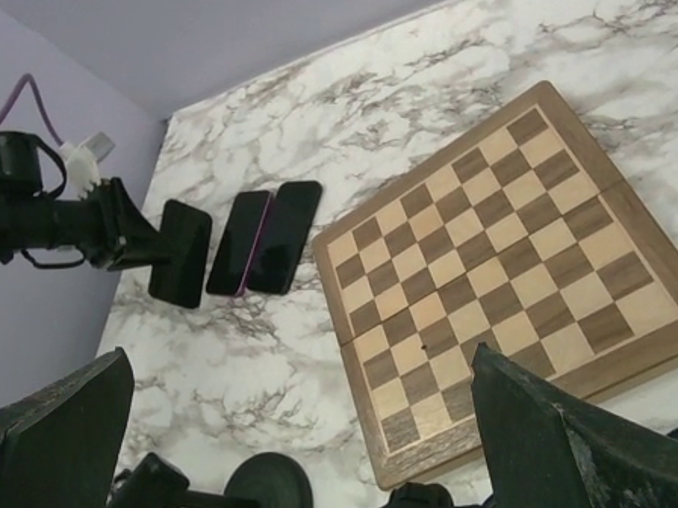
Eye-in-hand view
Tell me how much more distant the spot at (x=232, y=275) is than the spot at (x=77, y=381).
about 0.632 m
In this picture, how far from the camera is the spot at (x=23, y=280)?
about 0.848 m
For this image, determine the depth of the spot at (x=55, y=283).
about 0.885 m
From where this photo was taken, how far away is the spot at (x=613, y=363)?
about 0.425 m
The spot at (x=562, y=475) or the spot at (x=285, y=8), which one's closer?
the spot at (x=562, y=475)
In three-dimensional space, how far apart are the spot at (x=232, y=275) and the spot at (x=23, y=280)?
about 0.339 m
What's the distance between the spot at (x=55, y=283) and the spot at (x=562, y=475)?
about 0.921 m
